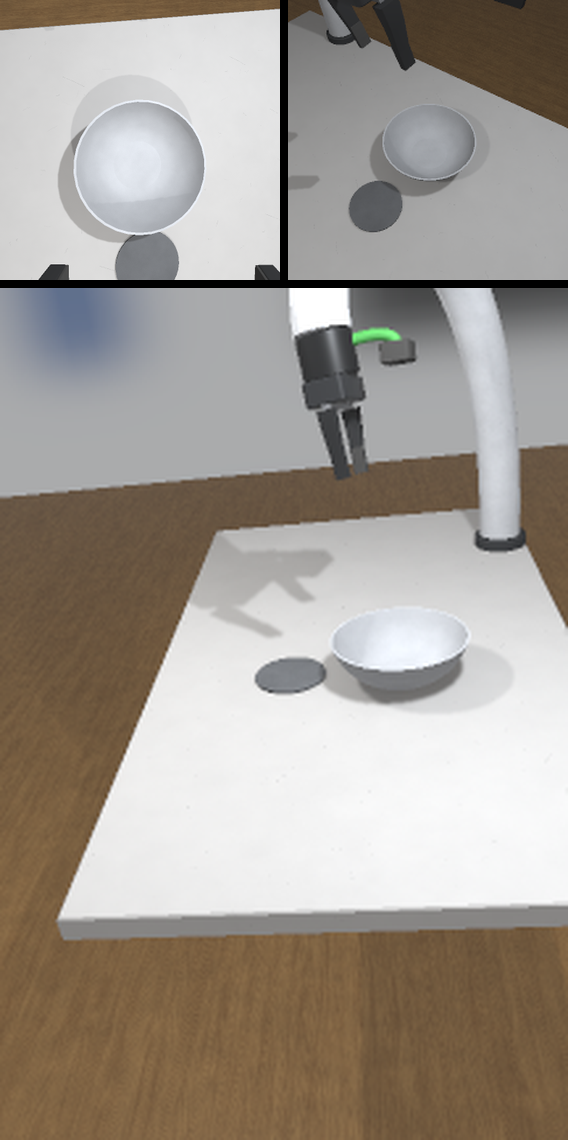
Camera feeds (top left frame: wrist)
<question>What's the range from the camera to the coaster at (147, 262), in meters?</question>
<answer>0.372</answer>
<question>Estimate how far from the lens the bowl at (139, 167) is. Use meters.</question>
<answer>0.384</answer>
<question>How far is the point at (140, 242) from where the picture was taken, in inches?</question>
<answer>14.7</answer>
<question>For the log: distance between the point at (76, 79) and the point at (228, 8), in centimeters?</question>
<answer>149.6</answer>
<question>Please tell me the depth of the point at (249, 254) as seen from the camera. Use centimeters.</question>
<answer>40.5</answer>
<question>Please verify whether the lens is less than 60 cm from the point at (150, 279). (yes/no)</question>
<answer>yes</answer>
